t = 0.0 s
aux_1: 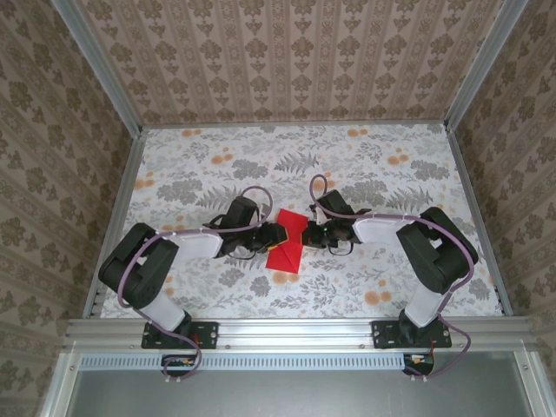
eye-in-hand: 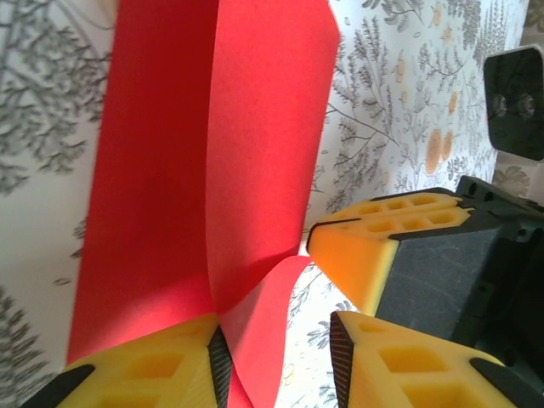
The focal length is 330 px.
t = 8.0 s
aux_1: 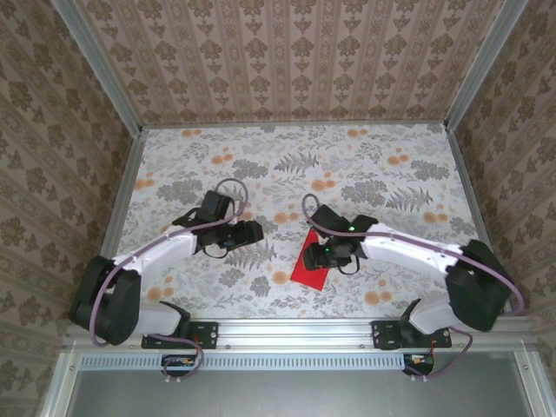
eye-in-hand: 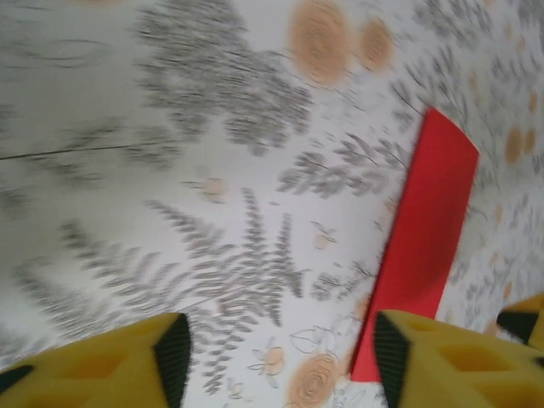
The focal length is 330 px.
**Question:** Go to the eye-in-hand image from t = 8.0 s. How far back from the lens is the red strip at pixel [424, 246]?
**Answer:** 24.9cm.

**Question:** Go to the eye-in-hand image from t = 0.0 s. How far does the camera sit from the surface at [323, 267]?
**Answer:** I'd say 14.2cm.

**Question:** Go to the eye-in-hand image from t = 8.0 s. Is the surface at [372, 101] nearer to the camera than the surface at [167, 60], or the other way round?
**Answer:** the surface at [167, 60]

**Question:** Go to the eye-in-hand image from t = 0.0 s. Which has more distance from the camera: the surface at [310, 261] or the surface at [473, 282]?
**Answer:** The surface at [310, 261], I'd say.

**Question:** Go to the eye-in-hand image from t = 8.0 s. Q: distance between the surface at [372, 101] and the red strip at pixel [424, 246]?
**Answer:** About 12.1cm.

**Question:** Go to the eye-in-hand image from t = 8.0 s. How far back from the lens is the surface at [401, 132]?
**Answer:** It's roughly 21.4cm from the lens.

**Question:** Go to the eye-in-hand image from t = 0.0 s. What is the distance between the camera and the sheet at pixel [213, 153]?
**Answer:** It's about 10.4cm away.

